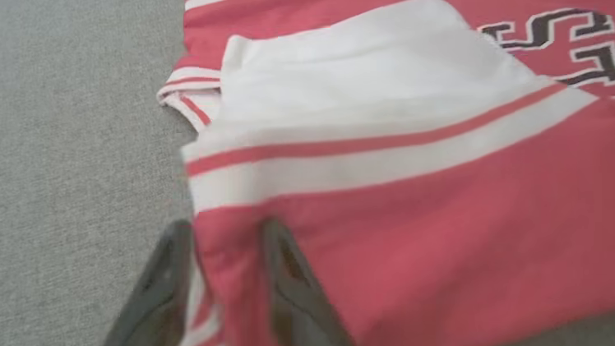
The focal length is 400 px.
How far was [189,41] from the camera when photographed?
8.39 inches

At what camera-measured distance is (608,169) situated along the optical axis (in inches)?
5.99

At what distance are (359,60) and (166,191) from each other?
10.3cm

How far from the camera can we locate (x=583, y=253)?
0.454 ft

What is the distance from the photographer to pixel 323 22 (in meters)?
0.214

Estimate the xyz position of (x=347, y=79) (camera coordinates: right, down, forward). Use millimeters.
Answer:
(16, -40, 180)

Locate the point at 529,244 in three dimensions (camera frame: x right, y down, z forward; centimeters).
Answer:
(6.6, 2.2, 13.5)

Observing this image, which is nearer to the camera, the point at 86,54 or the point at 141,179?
the point at 141,179

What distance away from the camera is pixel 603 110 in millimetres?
166

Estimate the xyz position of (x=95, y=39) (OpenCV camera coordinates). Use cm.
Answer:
(-12.7, -8.2, 22.8)

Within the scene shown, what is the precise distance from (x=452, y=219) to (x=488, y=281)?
0.021 meters

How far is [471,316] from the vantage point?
0.126 m

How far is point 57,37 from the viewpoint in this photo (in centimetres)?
23.1

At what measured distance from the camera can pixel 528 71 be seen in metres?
0.184

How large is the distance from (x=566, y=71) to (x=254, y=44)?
13.9 cm

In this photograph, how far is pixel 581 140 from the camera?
0.157m

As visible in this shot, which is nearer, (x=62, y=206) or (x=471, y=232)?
(x=471, y=232)

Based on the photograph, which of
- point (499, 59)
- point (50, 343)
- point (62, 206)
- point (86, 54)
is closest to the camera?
point (50, 343)

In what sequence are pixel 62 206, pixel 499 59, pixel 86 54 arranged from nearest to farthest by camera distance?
pixel 62 206
pixel 499 59
pixel 86 54

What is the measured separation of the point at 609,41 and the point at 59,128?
0.867 ft

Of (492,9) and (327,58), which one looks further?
(492,9)

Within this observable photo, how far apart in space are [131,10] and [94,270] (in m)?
0.180
